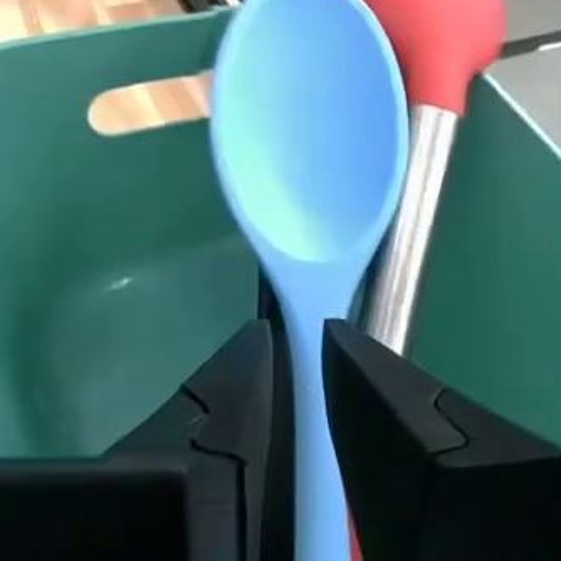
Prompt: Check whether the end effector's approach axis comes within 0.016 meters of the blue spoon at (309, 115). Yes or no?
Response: no

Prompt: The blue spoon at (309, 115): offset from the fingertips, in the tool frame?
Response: 0.004 meters right; 0.040 meters up; 0.063 meters forward

